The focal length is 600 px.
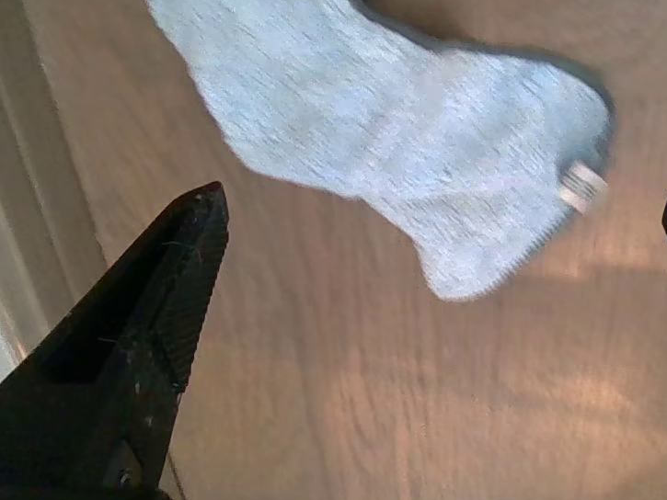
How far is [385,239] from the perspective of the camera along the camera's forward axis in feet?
1.110

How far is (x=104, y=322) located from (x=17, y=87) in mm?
280

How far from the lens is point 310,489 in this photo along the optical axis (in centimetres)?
46.5

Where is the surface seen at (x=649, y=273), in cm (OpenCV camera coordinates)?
(17.2, 1.3, 31.3)

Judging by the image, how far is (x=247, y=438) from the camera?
447 mm

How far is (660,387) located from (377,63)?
0.855 feet

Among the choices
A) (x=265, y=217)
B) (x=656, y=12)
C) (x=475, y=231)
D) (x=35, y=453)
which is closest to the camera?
(x=35, y=453)

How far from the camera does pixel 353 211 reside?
0.333m

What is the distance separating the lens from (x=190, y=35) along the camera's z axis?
0.894 feet

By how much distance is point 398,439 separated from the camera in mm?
419

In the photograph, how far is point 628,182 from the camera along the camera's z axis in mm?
289

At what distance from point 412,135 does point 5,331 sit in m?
0.233

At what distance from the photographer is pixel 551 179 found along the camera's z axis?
27.6 centimetres

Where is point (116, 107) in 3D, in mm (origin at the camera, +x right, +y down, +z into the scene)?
(-114, -76, 331)

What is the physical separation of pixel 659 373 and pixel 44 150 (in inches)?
14.61

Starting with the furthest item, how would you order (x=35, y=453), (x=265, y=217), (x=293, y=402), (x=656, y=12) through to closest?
(x=293, y=402), (x=265, y=217), (x=656, y=12), (x=35, y=453)

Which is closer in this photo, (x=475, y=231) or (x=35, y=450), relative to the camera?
(x=35, y=450)

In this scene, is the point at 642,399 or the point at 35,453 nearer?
the point at 35,453

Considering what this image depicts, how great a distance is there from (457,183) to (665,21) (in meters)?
0.115

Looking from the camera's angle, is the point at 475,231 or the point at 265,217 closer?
the point at 475,231

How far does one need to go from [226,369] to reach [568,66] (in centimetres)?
28.6

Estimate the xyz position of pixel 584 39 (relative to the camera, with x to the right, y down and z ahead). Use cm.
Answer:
(11.3, -9.5, 25.9)

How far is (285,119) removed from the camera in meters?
0.275
